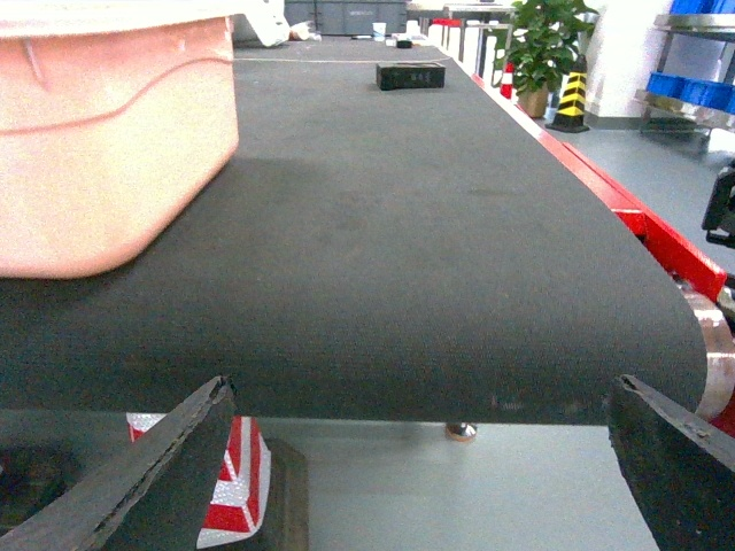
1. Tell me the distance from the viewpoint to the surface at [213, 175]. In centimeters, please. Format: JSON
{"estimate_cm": 42.4}
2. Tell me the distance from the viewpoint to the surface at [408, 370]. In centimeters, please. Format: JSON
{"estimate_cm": 25.5}
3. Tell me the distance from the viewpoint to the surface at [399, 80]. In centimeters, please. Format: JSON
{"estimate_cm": 94.5}
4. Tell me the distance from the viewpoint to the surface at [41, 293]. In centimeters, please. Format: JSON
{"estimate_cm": 28.1}
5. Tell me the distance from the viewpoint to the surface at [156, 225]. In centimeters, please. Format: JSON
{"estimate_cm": 31.3}
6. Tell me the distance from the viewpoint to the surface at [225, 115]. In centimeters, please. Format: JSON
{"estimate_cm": 44.3}
